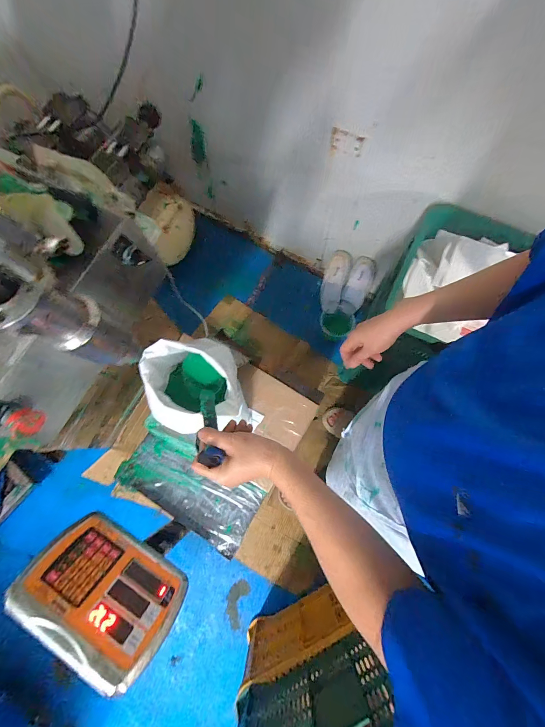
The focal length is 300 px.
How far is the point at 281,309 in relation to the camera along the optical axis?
136.2cm

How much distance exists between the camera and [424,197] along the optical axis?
2.795 feet

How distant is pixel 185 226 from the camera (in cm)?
117.6

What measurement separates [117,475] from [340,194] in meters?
1.035

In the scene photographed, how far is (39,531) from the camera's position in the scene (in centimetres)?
117.8

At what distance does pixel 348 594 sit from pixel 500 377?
238mm

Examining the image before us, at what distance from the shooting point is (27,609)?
44.2 centimetres

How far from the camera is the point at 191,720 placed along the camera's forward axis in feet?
3.230

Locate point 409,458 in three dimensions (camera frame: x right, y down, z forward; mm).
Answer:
(131, 91, 286)

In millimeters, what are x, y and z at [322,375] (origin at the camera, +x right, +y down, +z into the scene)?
(210, 48, 1243)

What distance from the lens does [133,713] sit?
100.6 centimetres

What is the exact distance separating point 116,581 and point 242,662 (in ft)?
2.670

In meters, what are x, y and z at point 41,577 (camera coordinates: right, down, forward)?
(-0.367, 0.339, 0.473)

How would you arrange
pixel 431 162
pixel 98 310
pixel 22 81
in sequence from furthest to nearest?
pixel 22 81, pixel 431 162, pixel 98 310

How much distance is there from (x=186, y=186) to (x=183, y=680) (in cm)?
179.3

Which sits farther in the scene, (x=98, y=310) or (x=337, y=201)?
(x=337, y=201)

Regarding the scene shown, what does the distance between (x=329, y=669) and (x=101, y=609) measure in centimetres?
53.8

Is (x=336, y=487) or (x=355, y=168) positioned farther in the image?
(x=355, y=168)

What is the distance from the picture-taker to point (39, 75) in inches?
46.44

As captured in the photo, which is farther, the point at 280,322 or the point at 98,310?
the point at 280,322

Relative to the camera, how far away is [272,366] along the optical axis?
1244 mm

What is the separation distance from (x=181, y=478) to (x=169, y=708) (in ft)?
3.207

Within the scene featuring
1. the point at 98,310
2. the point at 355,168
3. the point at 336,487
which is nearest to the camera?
the point at 98,310
